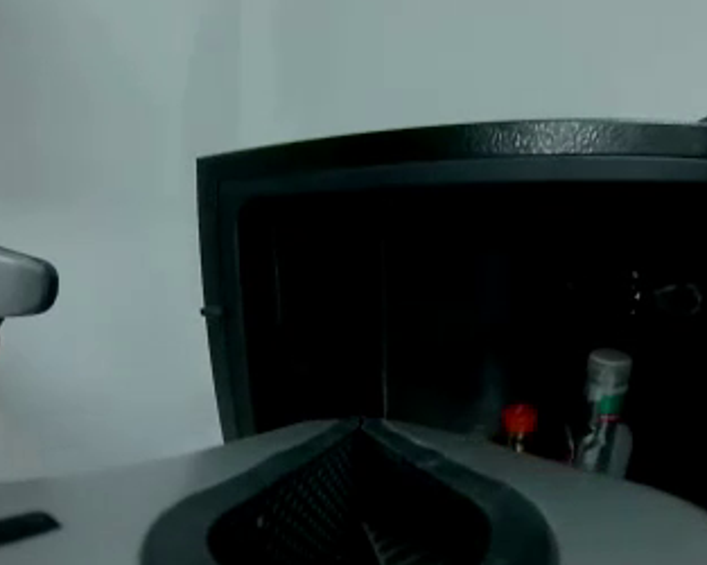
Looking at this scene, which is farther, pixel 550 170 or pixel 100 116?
pixel 100 116

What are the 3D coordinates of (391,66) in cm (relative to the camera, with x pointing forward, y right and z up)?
(48.5, 6.0, 34.6)

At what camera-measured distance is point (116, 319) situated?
498 millimetres

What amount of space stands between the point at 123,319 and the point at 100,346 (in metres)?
0.058

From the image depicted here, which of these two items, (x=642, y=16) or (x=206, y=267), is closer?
(x=206, y=267)

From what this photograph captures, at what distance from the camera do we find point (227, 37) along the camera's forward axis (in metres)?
0.527

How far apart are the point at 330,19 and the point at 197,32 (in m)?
0.275

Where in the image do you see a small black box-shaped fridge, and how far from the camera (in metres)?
(479, 177), 0.166 metres

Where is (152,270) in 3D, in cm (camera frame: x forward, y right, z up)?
(56.2, -35.8, 1.8)

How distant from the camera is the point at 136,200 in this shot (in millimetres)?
518

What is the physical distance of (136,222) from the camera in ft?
1.716

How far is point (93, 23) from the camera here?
1.240ft

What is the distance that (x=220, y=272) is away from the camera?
0.753ft

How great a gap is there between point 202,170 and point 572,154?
0.763 feet

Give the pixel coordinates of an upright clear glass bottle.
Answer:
[608, 412]

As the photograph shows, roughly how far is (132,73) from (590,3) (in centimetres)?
76.2

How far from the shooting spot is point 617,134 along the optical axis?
5.41 inches

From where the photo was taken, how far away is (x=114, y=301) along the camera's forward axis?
0.492 metres

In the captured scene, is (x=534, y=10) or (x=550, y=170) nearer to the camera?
(x=550, y=170)

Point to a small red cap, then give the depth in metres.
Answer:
(518, 428), 0.269 metres
